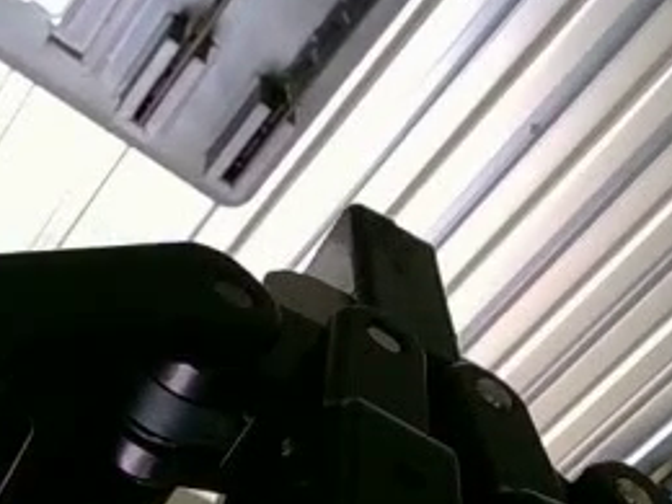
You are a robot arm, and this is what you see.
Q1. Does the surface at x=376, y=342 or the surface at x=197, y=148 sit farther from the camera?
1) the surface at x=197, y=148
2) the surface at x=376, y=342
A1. 1

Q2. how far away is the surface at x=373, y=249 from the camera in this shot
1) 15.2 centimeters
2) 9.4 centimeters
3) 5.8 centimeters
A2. 1

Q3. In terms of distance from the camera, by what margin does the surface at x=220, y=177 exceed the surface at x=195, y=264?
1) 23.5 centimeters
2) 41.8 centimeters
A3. 1

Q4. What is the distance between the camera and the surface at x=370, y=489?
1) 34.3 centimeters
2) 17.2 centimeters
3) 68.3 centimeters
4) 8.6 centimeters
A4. 4

